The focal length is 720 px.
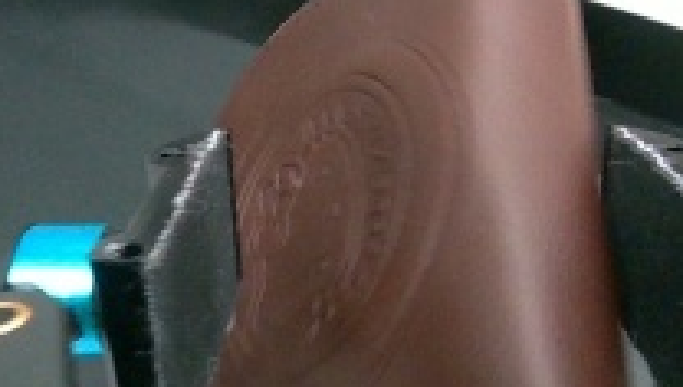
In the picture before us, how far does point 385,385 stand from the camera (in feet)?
0.292

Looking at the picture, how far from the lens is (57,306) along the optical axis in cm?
6.9

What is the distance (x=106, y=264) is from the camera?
72 mm

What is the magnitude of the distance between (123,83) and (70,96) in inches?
0.60

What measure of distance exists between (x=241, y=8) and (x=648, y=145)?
0.490 ft

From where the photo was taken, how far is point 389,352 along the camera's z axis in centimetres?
8.9

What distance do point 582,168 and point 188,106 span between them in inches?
4.96

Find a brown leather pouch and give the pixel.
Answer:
[412, 273]

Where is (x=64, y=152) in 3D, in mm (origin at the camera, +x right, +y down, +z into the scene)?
(-74, -11, 193)

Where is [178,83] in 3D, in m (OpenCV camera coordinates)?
(-0.045, -0.031, 0.202)

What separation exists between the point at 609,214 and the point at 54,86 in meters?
0.166

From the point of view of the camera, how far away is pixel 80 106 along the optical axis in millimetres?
202

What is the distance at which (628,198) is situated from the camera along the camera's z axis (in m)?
0.092

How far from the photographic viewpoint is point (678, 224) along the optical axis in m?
0.081

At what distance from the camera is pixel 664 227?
84 mm
